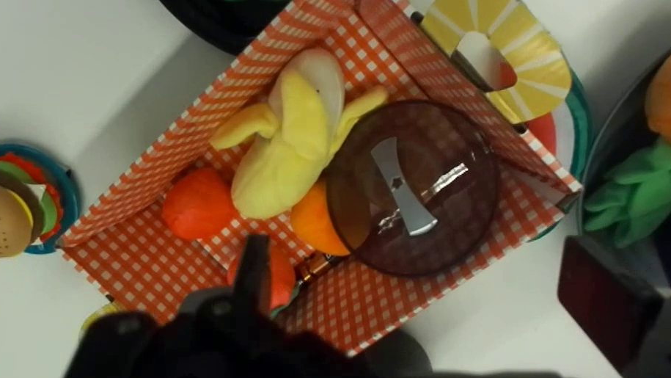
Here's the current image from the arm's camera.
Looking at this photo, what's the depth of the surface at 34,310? About 47.7 centimetres.
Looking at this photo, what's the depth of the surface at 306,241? About 37.5 centimetres.
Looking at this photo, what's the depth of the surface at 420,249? About 32.5 centimetres.
